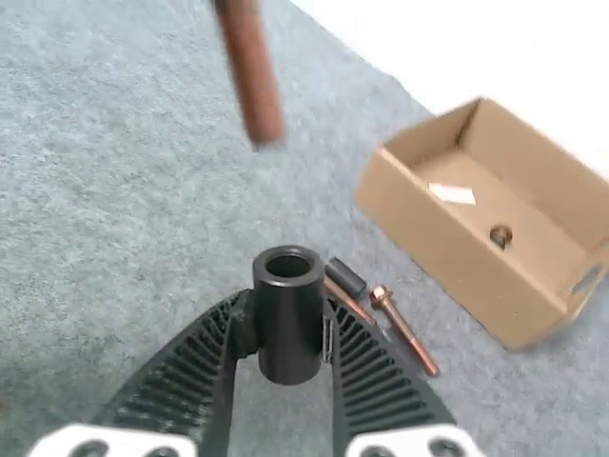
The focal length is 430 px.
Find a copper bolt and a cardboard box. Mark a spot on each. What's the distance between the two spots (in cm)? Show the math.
Copper bolt: pixel (382, 300), depth ≈ 33.1 cm
Cardboard box: pixel (472, 171), depth ≈ 47.7 cm
Difference in the image plane ≈ 17.1 cm
Depth difference = 47.7 - 33.1 = 14.6 cm
Straight-line distance = √(difference in the image plane² + depth difference²) = √(17.1² + 14.6²) = 22.5 cm
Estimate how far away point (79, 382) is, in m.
0.259
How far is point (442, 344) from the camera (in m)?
0.337
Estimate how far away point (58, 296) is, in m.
0.287
